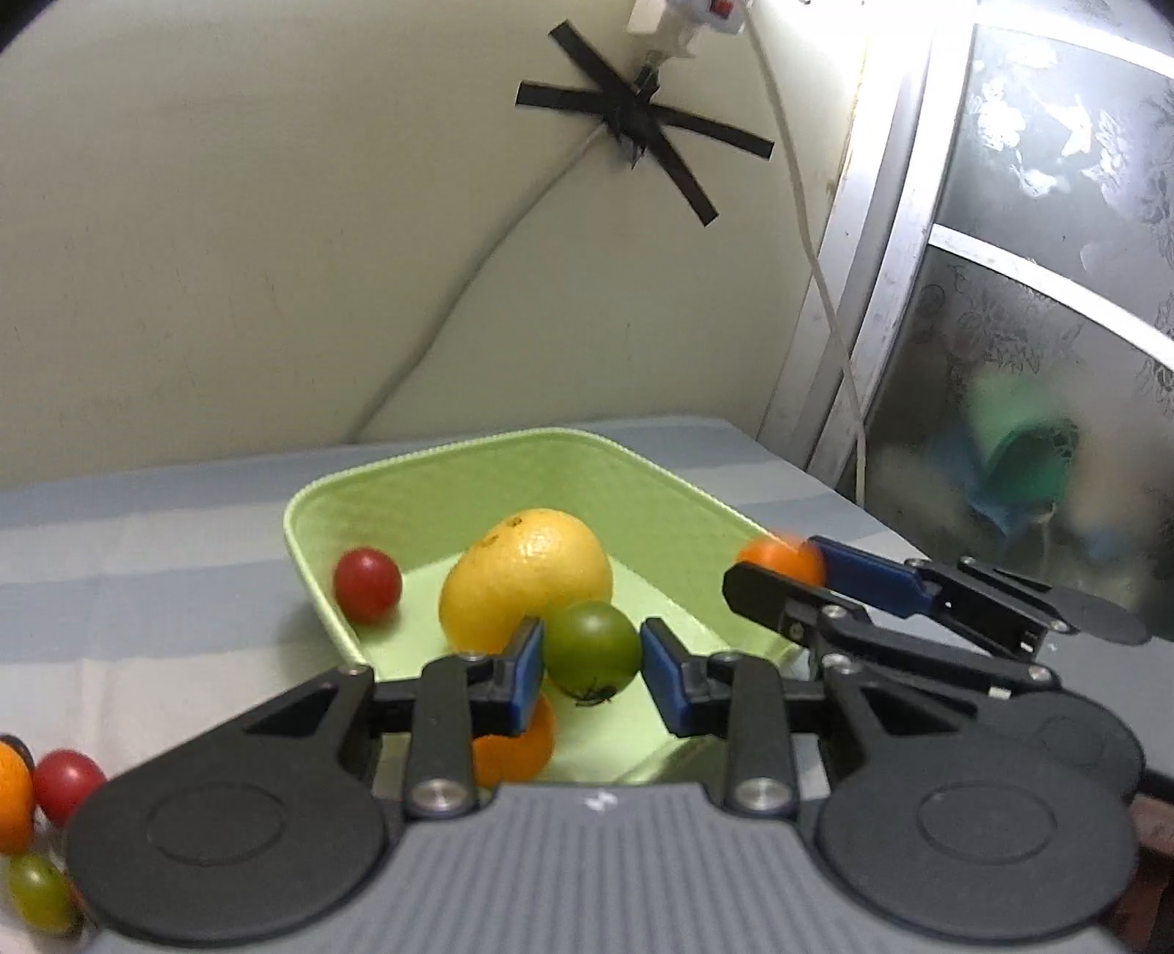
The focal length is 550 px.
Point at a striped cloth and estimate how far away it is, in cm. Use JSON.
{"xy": [156, 610], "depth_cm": 18.0}
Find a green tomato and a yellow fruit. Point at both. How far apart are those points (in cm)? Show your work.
Green tomato: at (593, 654), depth: about 13.3 cm
Yellow fruit: at (540, 561), depth: about 17.1 cm
Gap in the image plane: about 2.6 cm
Depth gap = 17.1 - 13.3 = 3.8 cm
Total distance = sqrt(gap in the image plane^2 + depth gap^2) = sqrt(2.6^2 + 3.8^2) = 4.6 cm
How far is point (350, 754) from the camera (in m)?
0.070
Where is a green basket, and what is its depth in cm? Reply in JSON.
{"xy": [670, 541], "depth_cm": 26.1}
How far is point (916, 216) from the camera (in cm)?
41.0
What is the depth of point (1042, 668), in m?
0.104
